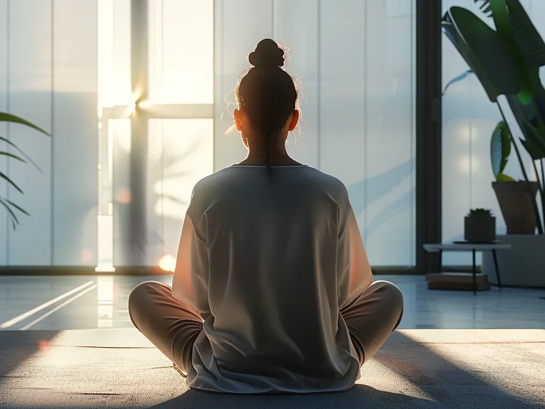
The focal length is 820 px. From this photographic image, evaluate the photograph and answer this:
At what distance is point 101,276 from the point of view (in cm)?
516

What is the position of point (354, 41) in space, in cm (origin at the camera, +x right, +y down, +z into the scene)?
(53, -105, 527)

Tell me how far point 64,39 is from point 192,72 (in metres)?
0.84

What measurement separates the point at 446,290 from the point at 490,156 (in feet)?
4.00

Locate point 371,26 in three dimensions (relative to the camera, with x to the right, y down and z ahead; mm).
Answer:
(639, -1144, 5284)

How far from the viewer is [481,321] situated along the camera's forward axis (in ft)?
9.51

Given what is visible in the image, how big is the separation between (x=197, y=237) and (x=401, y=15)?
419cm

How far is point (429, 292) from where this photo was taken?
409 cm

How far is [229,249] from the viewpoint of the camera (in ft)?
4.60

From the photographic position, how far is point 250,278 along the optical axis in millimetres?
1400

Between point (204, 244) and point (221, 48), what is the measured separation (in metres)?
3.94

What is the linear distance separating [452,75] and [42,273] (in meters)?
2.94

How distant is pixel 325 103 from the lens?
5283mm

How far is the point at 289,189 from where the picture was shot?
1386 millimetres

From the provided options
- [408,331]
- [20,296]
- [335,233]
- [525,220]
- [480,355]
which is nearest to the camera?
[335,233]

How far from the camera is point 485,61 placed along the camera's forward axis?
4294mm

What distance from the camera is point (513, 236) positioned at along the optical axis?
446 centimetres

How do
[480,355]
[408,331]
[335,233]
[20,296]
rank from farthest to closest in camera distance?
[20,296] → [408,331] → [480,355] → [335,233]

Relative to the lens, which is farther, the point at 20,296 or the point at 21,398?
the point at 20,296

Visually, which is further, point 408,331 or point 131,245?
point 131,245

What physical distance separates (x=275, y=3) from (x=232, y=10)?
0.28 meters

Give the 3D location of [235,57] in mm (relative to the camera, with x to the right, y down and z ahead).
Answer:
(-239, -937, 5231)

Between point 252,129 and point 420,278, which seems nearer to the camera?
point 252,129
